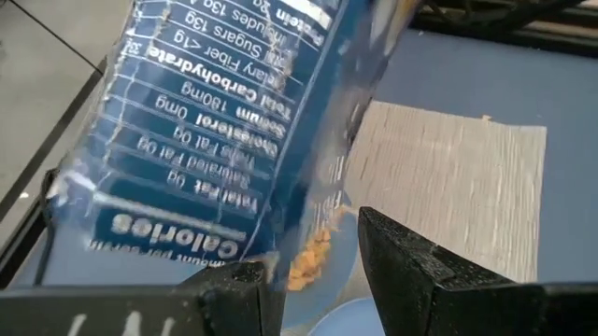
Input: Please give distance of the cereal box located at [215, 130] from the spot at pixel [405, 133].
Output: Best guess: 0.357 m.
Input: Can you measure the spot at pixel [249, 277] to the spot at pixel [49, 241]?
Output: 0.464 m or so.
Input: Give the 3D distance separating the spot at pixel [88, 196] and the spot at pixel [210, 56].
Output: About 0.042 m.
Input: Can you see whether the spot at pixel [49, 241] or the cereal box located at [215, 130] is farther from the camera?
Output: Probably the spot at pixel [49, 241].
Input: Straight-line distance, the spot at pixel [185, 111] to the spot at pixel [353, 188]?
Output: 0.317 m or so.
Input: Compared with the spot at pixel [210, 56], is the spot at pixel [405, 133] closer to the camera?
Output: No
